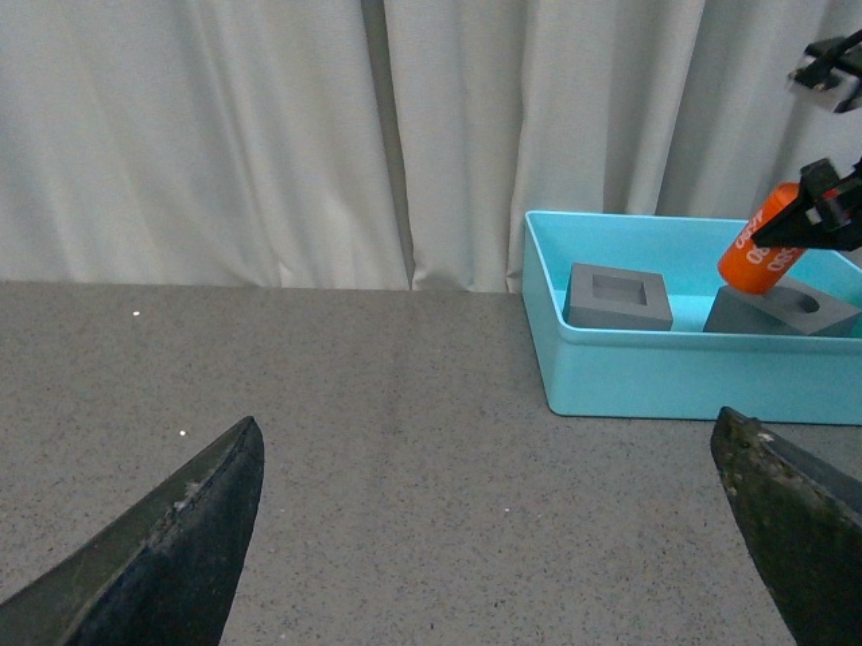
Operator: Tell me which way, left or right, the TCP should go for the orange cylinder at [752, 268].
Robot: It's right for the orange cylinder at [752, 268].
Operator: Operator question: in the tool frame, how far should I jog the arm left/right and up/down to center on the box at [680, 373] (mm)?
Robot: You'd move 202 millimetres right and 190 millimetres down.
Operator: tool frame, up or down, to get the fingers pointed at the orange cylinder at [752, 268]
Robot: You'd move down.
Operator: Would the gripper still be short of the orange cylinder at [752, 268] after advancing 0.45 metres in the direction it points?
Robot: No
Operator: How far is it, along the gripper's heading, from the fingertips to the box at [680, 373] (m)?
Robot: 0.295 metres along the approach axis.
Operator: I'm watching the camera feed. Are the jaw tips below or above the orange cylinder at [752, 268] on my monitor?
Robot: In the photo, the jaw tips are below the orange cylinder at [752, 268].
